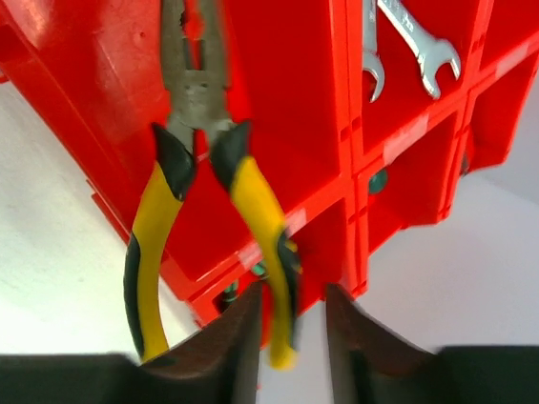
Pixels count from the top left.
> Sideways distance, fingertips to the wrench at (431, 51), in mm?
right by 88 millimetres
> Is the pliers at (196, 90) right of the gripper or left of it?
left
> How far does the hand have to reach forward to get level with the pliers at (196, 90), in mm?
35 millimetres
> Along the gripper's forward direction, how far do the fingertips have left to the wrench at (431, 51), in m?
0.157 metres
